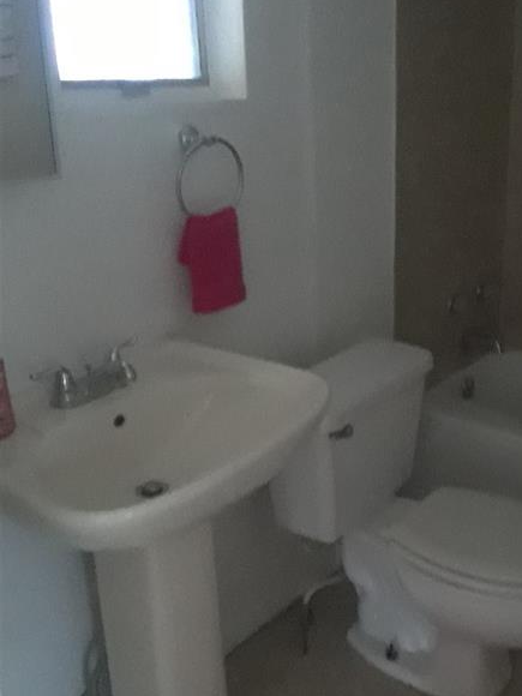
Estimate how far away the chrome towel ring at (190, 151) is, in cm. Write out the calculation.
Edge pixels: (186, 125), (185, 217)
Real size ≈ 18.4 cm
Apparent size = √((186 − 185)² + (217 − 125)²) = 92 px
Focal length ≈ 800 px
Distance from the camera = focal length × real size ÷ apparent size = 800 × 18.4 ÷ 92 = 160.0 cm
